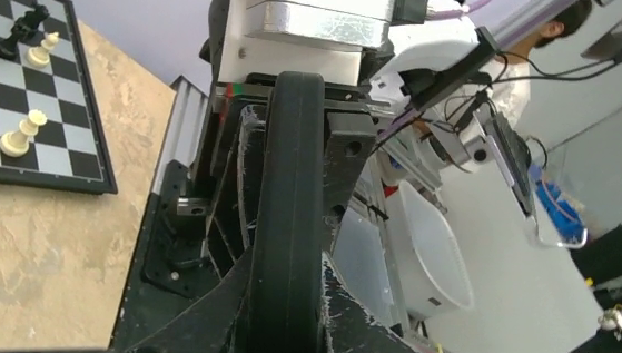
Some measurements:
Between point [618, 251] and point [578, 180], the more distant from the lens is point [578, 180].
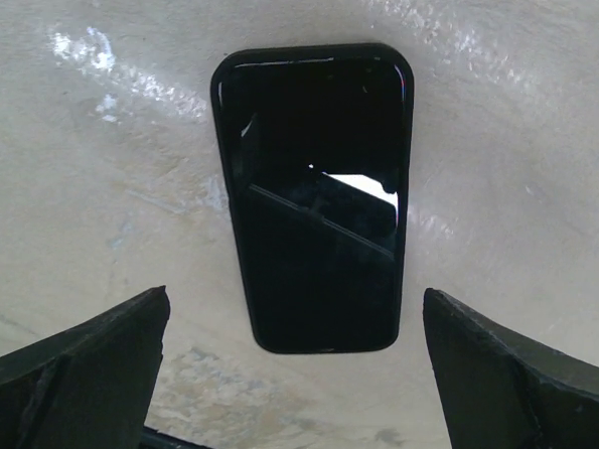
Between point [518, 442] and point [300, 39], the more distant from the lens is point [300, 39].
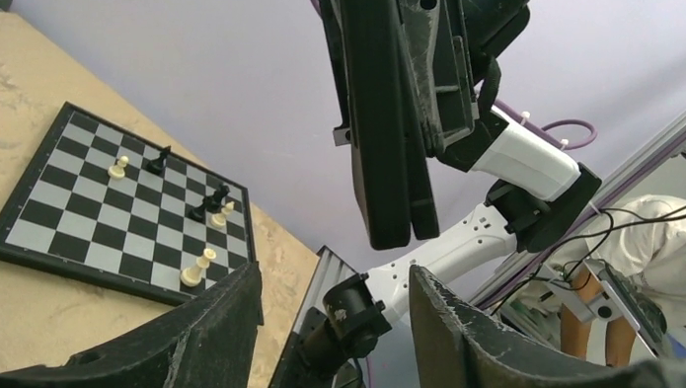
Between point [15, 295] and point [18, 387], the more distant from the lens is point [15, 295].
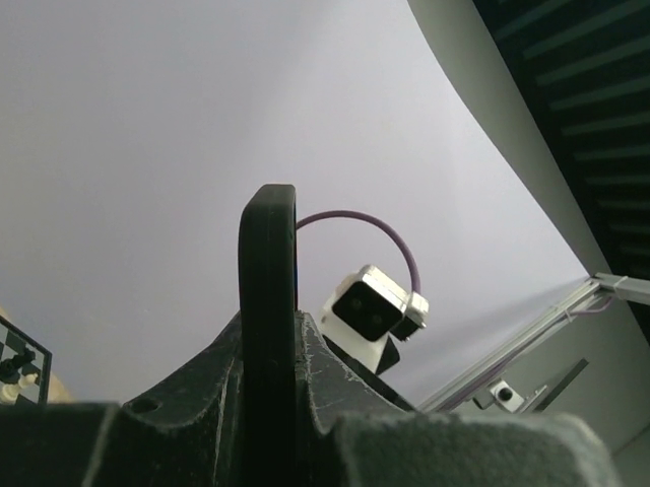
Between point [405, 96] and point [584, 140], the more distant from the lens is point [584, 140].
